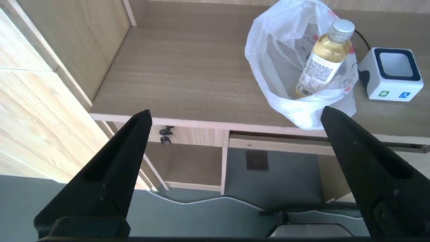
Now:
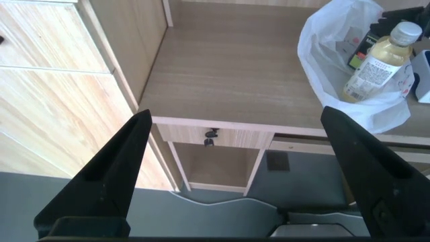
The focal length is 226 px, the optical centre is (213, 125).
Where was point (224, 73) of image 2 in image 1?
[181, 71]
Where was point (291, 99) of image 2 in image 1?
[243, 97]
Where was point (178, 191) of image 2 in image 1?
[155, 190]
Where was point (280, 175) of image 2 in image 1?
[258, 173]
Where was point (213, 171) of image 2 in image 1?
[190, 170]
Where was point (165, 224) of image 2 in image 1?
[141, 223]
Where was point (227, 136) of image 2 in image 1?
[184, 133]
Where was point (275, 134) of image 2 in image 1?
[230, 132]
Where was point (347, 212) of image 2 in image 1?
[325, 209]
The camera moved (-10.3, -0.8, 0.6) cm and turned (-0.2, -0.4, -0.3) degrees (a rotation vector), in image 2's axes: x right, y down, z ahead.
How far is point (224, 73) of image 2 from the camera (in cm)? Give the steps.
Same point in image 1: (181, 71)
Lens distortion: small
With the camera's turn undone = (181, 71) rotated by (0.2, 0.4, 0.3) degrees = (183, 70)
Disparity in x = 183 - 224 = -41 px
Pixels from centre = 183 - 213 = -30 px
Depth = (focal length * move right - pixels from centre * move ahead) / disparity = (226 * (-10.3) - (-30) * 0.6) / (-41) = (-2327.8 - (-18)) / (-41) = -2309.8 / (-41) = 56.3 cm
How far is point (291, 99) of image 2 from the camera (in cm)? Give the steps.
Same point in image 1: (243, 97)
Lens distortion: small
With the camera's turn undone = (243, 97) rotated by (0.2, 0.4, 0.3) degrees = (245, 96)
Disparity in x = 245 - 291 = -46 px
Pixels from centre = 245 - 213 = 32 px
Depth = (focal length * move right - pixels from centre * move ahead) / disparity = (226 * (-10.3) - 32 * 0.6) / (-46) = (-2327.8 - 19.2) / (-46) = -2347 / (-46) = 51.0 cm
